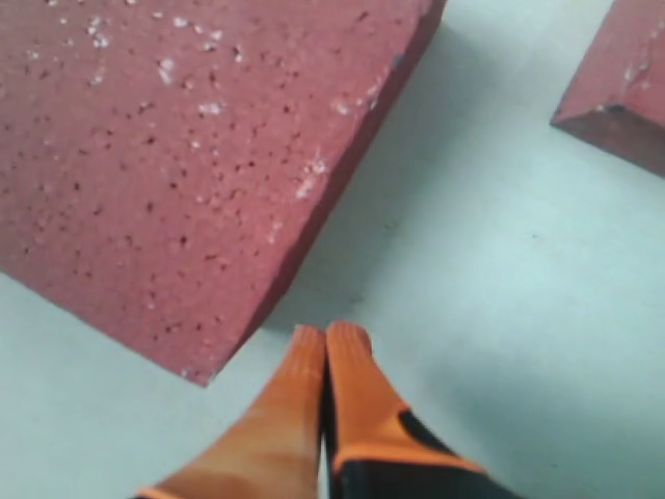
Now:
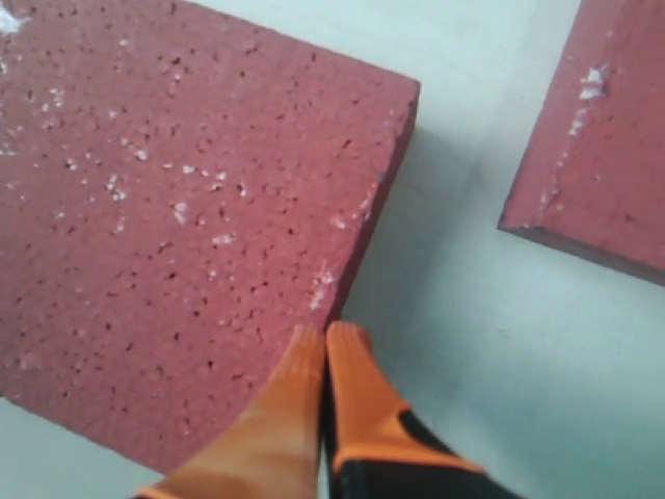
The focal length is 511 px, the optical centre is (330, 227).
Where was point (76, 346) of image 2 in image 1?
[41, 202]
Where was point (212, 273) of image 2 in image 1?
[195, 144]
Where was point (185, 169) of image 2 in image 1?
[176, 22]
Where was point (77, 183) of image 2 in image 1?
[55, 21]
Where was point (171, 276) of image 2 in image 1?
[150, 140]
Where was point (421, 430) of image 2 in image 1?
on the gripper
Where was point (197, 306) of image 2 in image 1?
[175, 177]
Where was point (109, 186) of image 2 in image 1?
[90, 30]
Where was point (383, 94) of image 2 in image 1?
out of view
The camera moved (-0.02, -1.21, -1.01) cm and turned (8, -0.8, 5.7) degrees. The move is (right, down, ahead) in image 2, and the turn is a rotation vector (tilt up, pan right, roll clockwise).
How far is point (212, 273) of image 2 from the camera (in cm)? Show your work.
Match in image 1: (195, 144)
Lens distortion: small
Without the rotation = (195, 144) rotated by (-8, 0.8, -5.7) degrees = (200, 229)
Disparity in y = 229 - 273 = -44 px
Pixels from centre = 229 - 227 = 2 px
Depth = (focal length × move down - pixels from centre × move ahead) / disparity = (511 × (-1.21) - 2 × (-1.01)) / (-44) = (-618.31 - (-2.02)) / (-44) = -616.29 / (-44) = 14.0 cm
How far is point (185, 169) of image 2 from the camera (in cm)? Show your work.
Match in image 1: (176, 22)
Lens distortion: small
Without the rotation = (176, 22) rotated by (-8, 0.8, -5.7) degrees = (175, 116)
Disparity in y = 116 - 169 = -53 px
Pixels from centre = 116 - 227 = -111 px
Depth = (focal length × move down - pixels from centre × move ahead) / disparity = (511 × (-1.21) - (-111) × (-1.01)) / (-53) = (-618.31 - 112.11) / (-53) = -730.42 / (-53) = 13.8 cm
